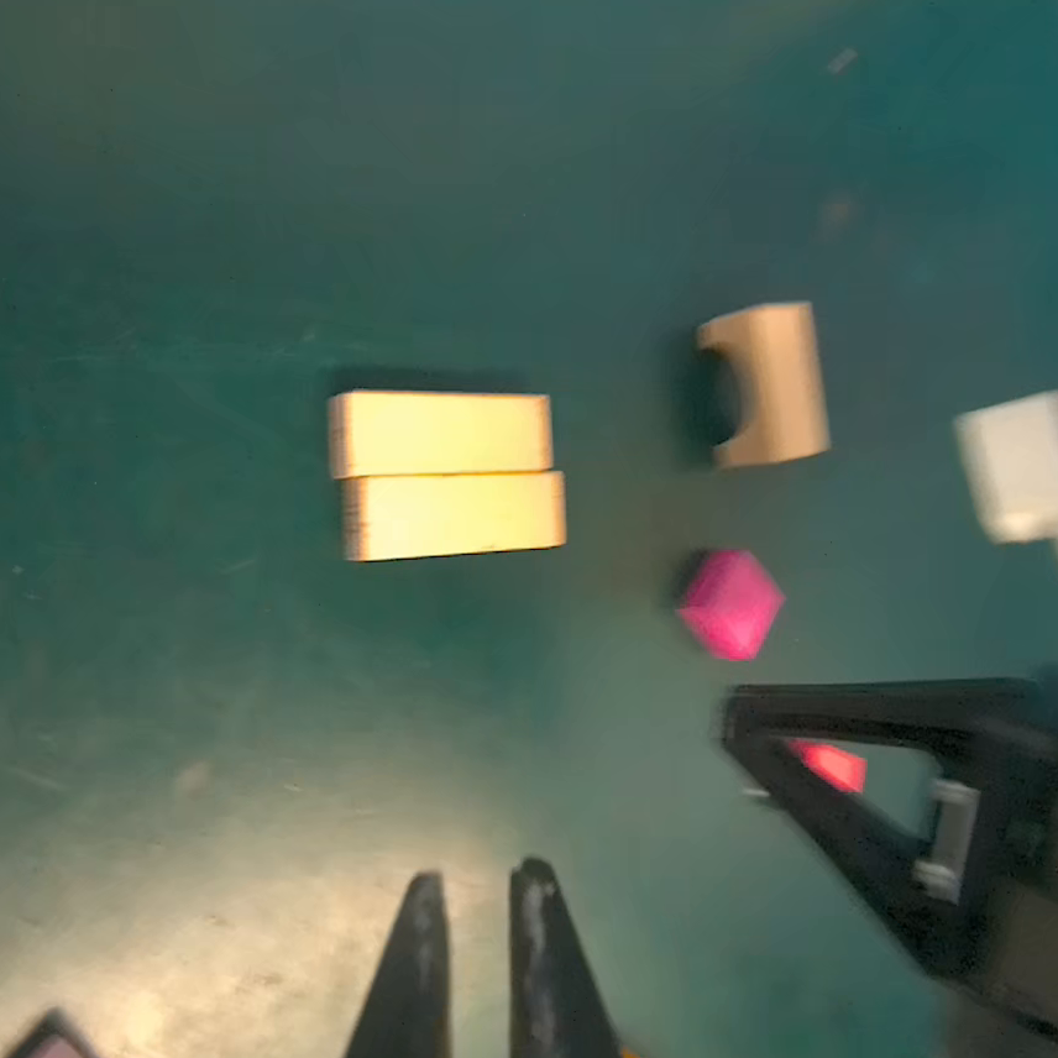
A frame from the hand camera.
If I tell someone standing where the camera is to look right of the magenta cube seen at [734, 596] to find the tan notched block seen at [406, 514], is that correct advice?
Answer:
No.
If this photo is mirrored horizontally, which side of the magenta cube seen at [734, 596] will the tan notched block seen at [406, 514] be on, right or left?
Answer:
Right.
